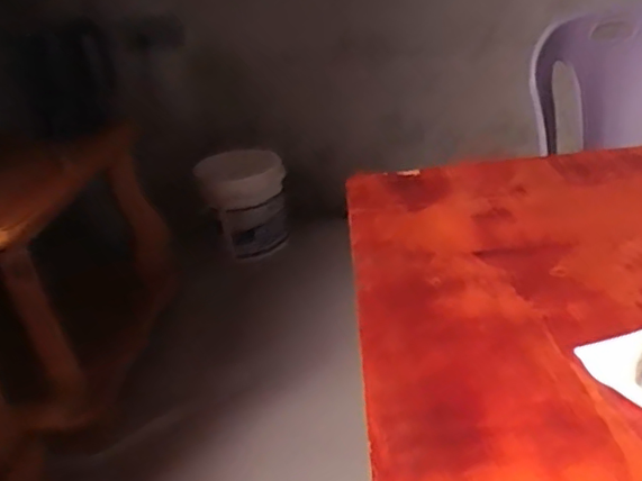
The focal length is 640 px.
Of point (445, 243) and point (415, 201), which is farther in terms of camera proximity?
point (415, 201)

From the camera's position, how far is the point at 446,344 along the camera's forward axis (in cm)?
58.5

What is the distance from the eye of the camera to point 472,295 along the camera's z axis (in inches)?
25.88

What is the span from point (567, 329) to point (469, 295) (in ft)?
0.343

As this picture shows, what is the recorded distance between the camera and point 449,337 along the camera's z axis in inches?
23.43

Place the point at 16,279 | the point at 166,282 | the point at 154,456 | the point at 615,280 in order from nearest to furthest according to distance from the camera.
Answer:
the point at 615,280 → the point at 16,279 → the point at 154,456 → the point at 166,282

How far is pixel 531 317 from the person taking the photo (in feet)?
2.003

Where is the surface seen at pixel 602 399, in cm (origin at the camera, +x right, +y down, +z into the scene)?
(22.3, 12.6, 51.0)

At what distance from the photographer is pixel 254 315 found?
2.108m

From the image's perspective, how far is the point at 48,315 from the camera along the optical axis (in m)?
1.204

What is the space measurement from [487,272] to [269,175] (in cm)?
112.4

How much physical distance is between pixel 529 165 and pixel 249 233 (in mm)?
1006

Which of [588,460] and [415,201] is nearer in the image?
[588,460]

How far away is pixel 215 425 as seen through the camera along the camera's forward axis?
1.318 m

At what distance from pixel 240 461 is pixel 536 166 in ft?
2.718

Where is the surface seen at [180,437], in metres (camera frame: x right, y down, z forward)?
(-0.284, 0.399, 1.300)

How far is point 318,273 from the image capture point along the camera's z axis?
220.3 centimetres

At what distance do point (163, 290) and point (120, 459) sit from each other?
803 mm

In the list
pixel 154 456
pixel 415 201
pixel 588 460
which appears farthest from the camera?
pixel 154 456

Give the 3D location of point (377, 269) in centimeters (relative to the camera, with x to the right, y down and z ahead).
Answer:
(6.4, 3.3, 73.1)

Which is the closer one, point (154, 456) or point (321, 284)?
point (154, 456)

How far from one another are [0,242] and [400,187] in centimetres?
64.1

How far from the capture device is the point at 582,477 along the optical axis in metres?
0.446
